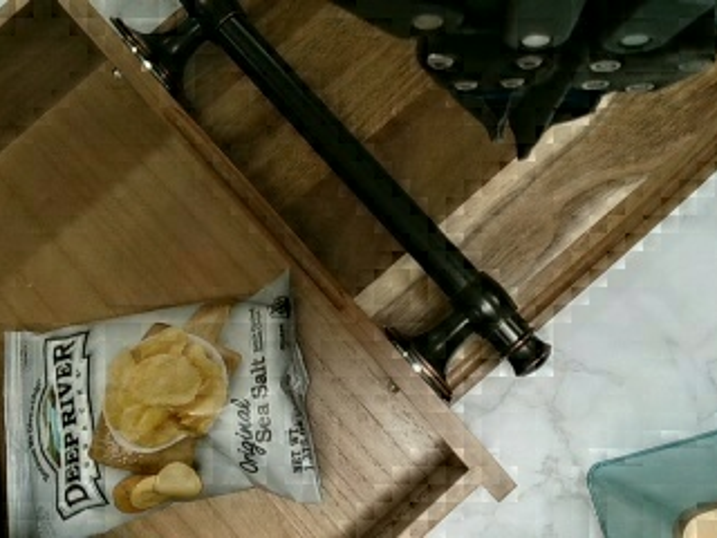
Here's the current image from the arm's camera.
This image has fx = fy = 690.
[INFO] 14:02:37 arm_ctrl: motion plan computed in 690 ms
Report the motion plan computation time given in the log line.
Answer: The motion plan was computed in 690 ms.
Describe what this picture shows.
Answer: A black gripper hangs over a wooden tray-like piece with a dark bar handle, with a bag of Deep River sea salt chips lying on the wood and a pale marbled surface and part of a teal object to the right.
Please give distance of the black bar handle seen at column 366, row 191 from the point seen at column 606, row 211. [millimeters] Format: JSON
Answer: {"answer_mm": 161}
Tell me the distance from the camera to the black bar handle seen at column 366, row 191. [millimeters] Format: JSON
Answer: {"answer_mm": 375}
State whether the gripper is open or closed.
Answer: The gripper looks closed or nearly closed, with its tips close together.
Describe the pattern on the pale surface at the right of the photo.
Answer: It has a marble pattern with soft grey veins on white.
